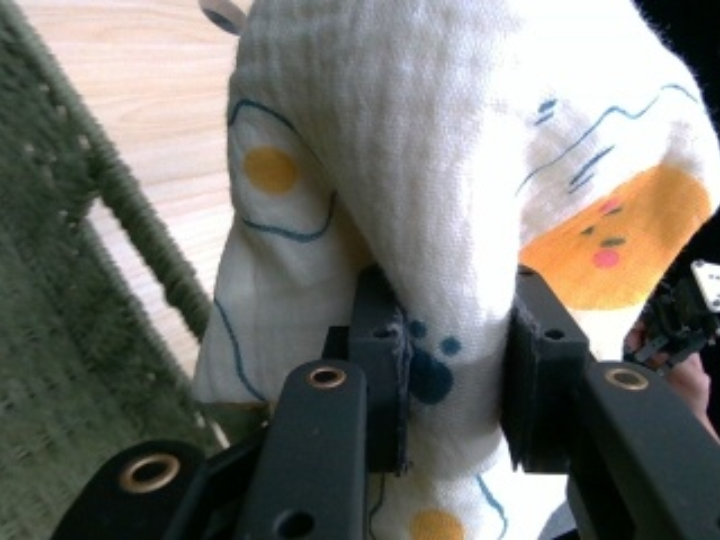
Out of the point at [331, 156] and the point at [43, 336], closest to the camera is the point at [331, 156].
The point at [462, 478] sits 93 mm from the camera.
By my estimate, the point at [66, 399] is 236 mm from the camera.
The range from the camera to the point at [262, 219] is 102 mm.
The camera sees the point at [610, 79] at a depth of 83 mm.
Along the camera's viewing axis, the point at [244, 471] is 68 mm out.
